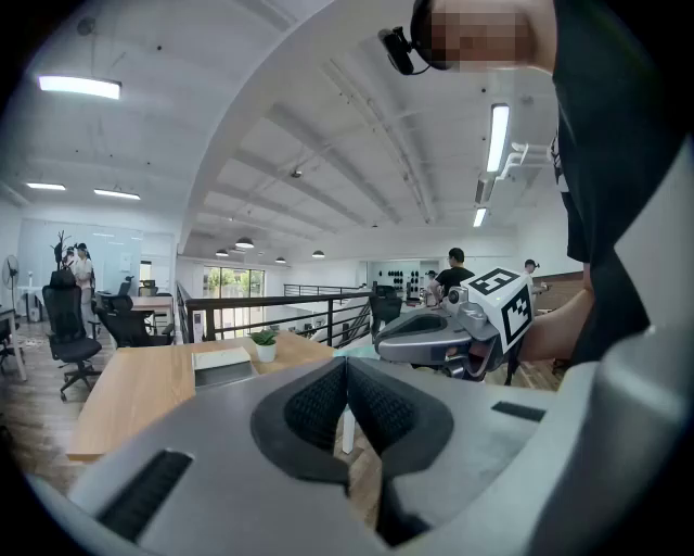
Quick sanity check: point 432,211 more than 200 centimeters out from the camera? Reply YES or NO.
YES
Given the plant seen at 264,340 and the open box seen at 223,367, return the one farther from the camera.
plant
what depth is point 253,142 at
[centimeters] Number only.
241.7
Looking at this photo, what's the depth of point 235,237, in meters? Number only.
6.688
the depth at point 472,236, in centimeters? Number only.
480.5
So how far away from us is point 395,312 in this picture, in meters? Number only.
2.269
